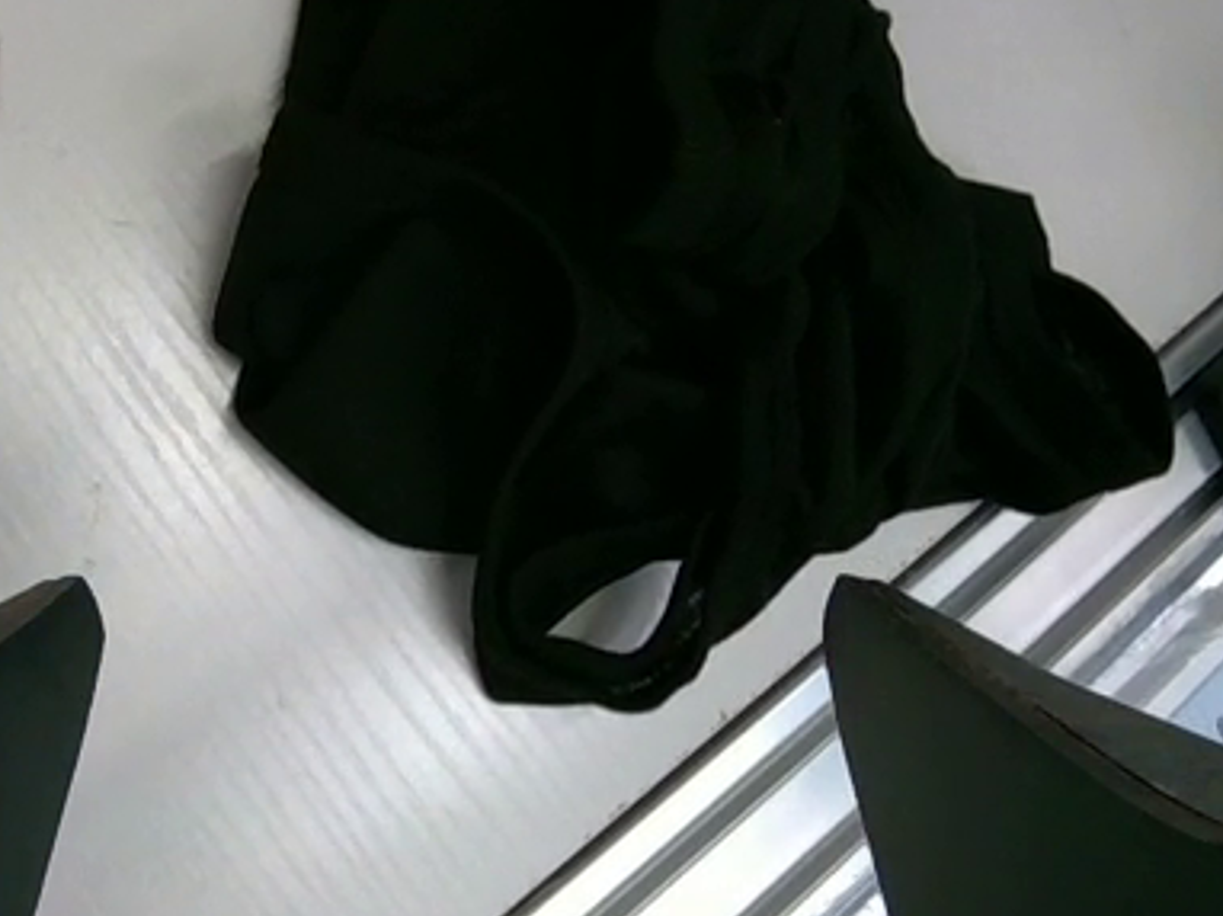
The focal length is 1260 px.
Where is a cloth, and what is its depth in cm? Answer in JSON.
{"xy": [609, 280], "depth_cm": 26.9}
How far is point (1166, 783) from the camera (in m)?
0.085
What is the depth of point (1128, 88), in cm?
39.1
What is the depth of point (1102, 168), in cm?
38.6
